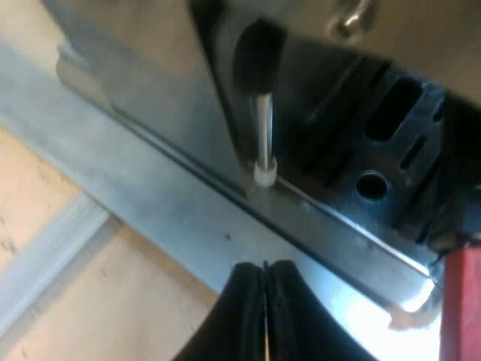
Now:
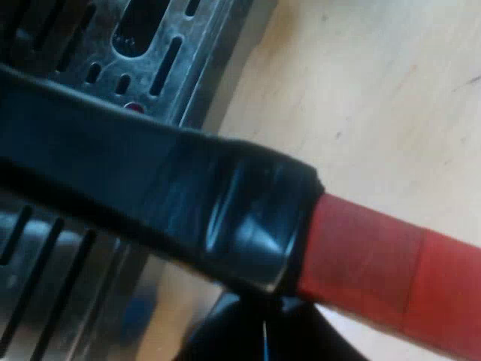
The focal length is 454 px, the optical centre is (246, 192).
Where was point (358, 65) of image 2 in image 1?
out of view
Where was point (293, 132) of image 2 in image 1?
out of view
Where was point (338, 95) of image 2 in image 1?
out of view
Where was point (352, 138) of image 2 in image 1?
out of view
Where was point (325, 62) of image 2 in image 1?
out of view
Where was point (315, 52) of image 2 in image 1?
out of view
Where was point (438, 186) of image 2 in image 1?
out of view
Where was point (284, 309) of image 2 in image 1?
on the gripper
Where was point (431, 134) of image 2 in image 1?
out of view
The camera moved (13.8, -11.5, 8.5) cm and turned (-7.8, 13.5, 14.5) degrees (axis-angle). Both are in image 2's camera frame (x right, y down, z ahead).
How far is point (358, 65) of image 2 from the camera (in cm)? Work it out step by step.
Same point in image 1: out of view, so can't triangulate
Depth ≈ 30.2 cm
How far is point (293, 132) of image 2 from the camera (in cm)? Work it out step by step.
Same point in image 1: out of view, so can't triangulate
Depth ≈ 29.2 cm
